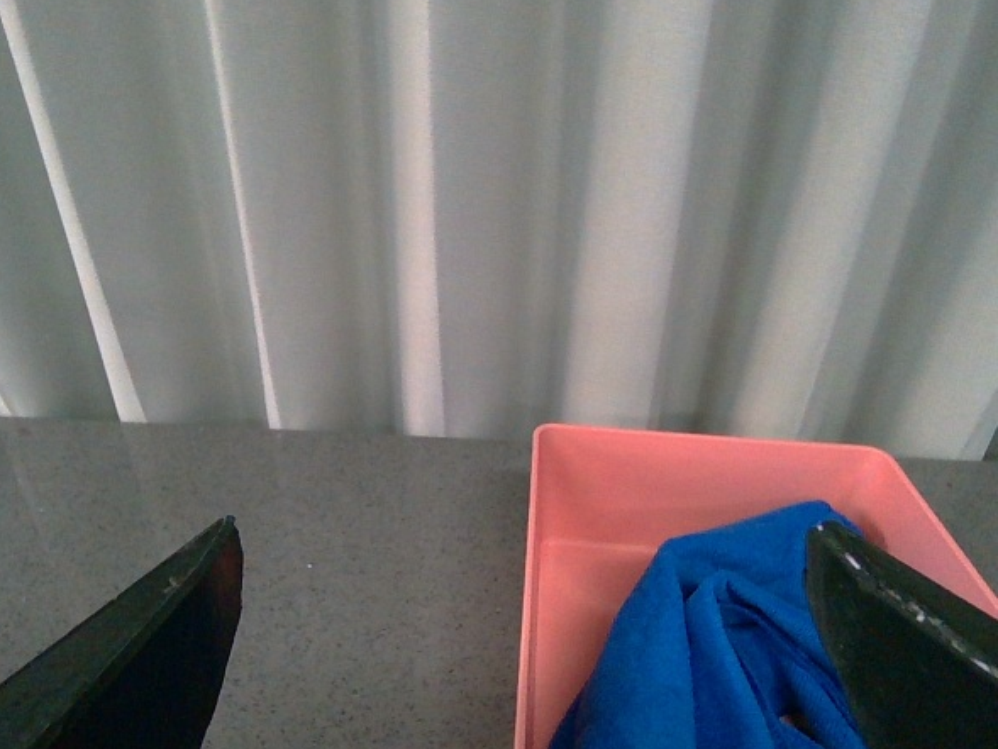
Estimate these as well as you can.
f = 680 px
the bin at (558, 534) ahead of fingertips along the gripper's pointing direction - 32.2 cm.
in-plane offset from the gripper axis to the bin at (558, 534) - Right 7.0 cm, down 29.2 cm.
